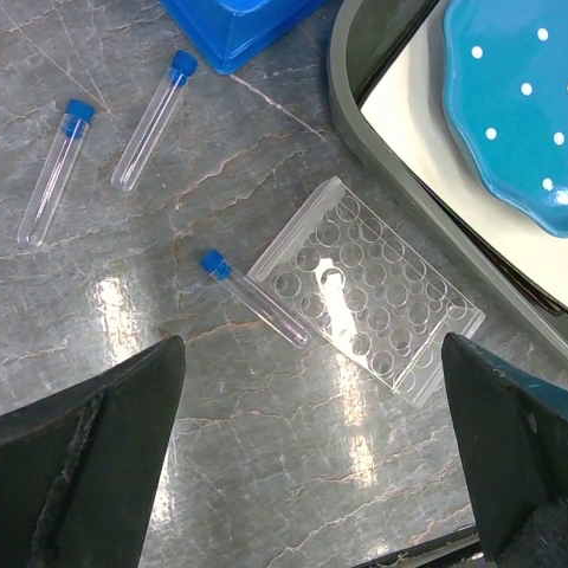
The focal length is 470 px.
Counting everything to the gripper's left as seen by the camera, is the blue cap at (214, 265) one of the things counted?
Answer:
yes
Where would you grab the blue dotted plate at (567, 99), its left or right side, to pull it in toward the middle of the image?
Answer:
left
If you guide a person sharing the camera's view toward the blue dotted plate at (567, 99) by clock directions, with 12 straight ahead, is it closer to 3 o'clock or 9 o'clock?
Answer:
3 o'clock
